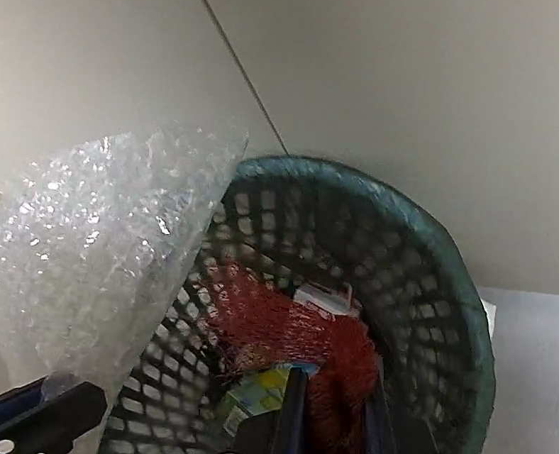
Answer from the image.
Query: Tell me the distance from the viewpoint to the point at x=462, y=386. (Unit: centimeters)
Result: 23.3 cm.
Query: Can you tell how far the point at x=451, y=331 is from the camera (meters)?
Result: 0.255 m.
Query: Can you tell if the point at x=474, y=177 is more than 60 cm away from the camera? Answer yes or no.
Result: No.
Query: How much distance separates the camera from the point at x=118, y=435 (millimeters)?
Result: 279 mm.
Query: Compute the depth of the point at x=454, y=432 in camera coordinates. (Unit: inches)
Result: 8.7 in.
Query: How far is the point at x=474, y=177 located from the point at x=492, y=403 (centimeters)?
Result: 14.6 cm.
